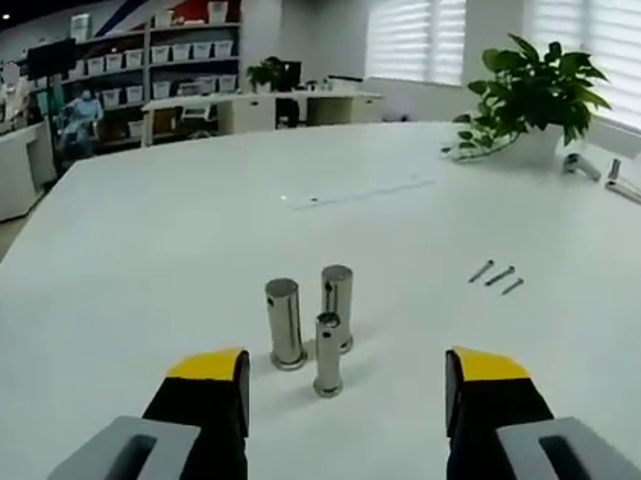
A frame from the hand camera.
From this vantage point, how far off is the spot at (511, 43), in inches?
77.9in.

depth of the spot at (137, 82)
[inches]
147.8in.

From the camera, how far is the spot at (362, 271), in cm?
31.4cm.

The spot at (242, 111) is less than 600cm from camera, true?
Yes.

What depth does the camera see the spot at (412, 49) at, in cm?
307.3cm.

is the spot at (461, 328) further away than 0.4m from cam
No.

